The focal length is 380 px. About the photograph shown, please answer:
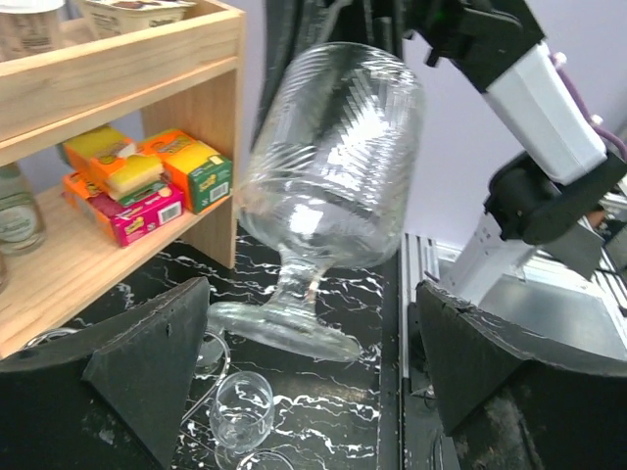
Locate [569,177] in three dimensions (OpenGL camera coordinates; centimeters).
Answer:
(27.0, 6.5, -40.1)

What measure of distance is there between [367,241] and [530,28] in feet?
0.836

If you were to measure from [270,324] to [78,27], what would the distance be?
19.23 inches

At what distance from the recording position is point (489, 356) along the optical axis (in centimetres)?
8.7

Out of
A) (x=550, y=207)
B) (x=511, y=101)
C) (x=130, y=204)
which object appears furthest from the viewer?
(x=130, y=204)

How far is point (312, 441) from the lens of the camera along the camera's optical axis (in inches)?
23.16

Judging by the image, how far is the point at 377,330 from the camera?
751mm

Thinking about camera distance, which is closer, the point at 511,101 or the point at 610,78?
the point at 511,101

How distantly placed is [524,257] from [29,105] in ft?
3.262

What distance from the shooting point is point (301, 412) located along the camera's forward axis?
2.017 feet

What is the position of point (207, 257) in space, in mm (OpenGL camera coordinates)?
(-226, -39, -801)

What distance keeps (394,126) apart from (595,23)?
0.674 m

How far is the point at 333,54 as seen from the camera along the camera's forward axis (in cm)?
15.3

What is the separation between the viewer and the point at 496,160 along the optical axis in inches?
30.98

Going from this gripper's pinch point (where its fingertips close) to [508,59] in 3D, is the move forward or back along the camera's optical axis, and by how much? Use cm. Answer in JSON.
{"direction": "forward", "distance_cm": 14.2}

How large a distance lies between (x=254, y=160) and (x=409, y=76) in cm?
7.1

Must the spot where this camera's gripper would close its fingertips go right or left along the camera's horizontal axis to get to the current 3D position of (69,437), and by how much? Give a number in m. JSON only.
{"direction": "left", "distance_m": 0.041}

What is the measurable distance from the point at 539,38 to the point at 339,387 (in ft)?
1.854

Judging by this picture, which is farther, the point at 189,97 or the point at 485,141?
the point at 485,141

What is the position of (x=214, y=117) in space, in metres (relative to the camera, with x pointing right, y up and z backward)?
(-0.150, 0.179, -0.566)

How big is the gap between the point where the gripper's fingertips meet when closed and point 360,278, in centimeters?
69.5

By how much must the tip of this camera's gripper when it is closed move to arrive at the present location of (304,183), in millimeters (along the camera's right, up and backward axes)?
(-2, 37, 24)

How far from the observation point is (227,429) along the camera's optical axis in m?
0.443

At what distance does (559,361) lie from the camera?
71 millimetres

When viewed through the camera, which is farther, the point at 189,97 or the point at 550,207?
the point at 189,97

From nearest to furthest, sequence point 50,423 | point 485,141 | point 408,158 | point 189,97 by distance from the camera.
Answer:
point 50,423
point 408,158
point 189,97
point 485,141

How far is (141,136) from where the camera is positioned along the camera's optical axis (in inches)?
33.22
